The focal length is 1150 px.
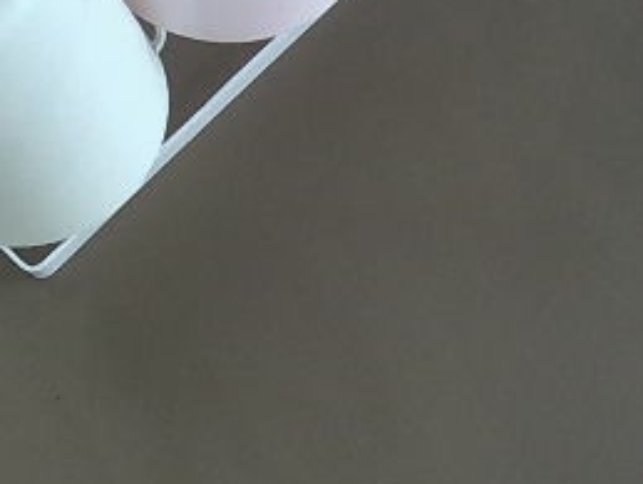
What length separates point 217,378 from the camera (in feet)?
1.234

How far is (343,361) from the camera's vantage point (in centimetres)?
37.8

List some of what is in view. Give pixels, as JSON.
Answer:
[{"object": "wire cup rack", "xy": [239, 80]}]

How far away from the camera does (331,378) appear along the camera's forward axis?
377mm

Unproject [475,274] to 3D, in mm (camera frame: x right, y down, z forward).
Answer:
(51, 11, 385)

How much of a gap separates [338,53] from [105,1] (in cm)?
14.5

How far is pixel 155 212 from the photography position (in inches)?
15.18

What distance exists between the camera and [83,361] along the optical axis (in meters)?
0.376

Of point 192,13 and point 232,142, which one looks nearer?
point 192,13

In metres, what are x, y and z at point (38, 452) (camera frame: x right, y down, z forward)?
(-0.091, 0.068, 0.370)

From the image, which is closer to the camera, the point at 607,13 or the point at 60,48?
the point at 60,48

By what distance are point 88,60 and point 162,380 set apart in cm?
14.9

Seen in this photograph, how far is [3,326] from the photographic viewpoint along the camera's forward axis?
0.377 metres

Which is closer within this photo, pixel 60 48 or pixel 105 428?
pixel 60 48

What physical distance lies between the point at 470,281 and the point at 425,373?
34mm

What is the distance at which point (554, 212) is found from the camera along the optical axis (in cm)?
38.9

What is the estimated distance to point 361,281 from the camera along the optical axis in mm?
383

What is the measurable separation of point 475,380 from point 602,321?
0.047 m
